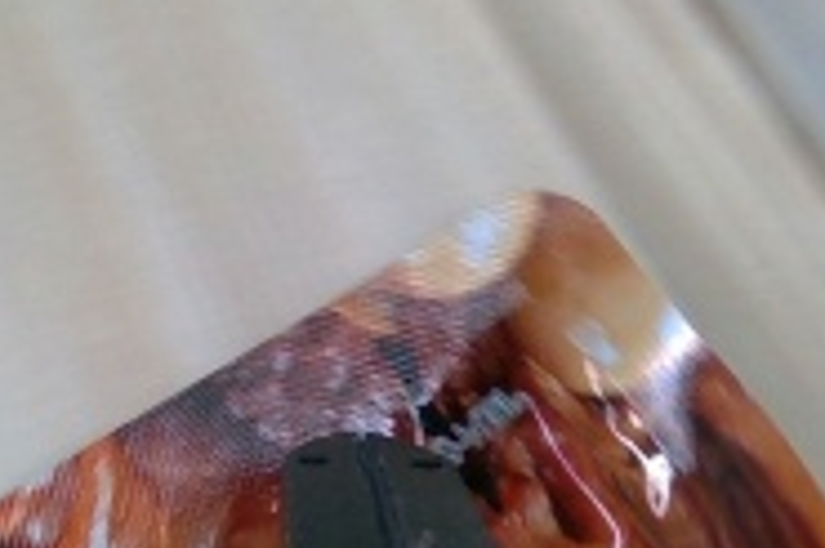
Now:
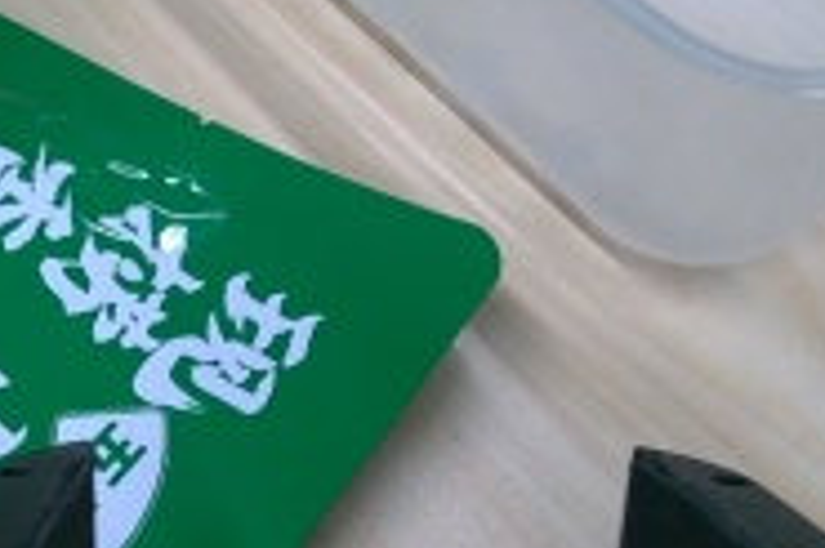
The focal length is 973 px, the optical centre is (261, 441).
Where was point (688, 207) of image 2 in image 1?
out of view
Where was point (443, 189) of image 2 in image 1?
[745, 226]
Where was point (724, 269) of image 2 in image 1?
out of view
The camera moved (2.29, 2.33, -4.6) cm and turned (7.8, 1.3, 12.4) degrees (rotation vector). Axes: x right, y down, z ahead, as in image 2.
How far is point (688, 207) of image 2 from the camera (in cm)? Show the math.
In image 1: out of view, so can't triangulate
Depth by eye ≈ 15.4 cm
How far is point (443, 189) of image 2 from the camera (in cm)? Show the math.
In image 1: (745, 226)
Lens distortion: small
Without the rotation = (745, 226) rotated by (-7.8, -1.3, -12.4) degrees = (664, 270)
Disparity in x = 664 - 443 = 221 px
Pixels from centre = 664 - 261 = 403 px
Depth = (focal length * move right - pixels from centre * move ahead) / disparity = (973 * 2.29 - 403 * (-4.6)) / 221 = (2228.17 - (-1853.8)) / 221 = 4081.97 / 221 = 18.5 cm
